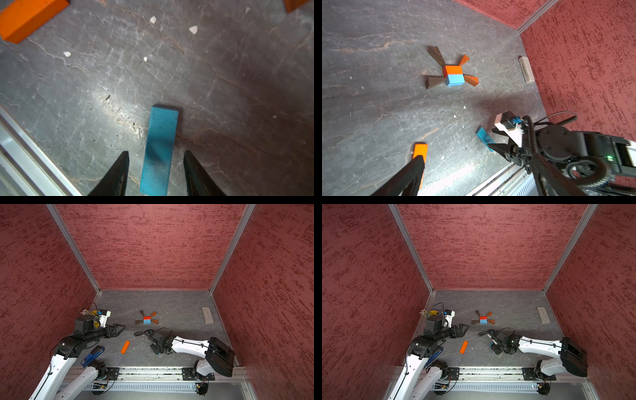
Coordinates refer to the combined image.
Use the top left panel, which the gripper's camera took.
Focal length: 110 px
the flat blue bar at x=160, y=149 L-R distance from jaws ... 0.4 cm to the right.
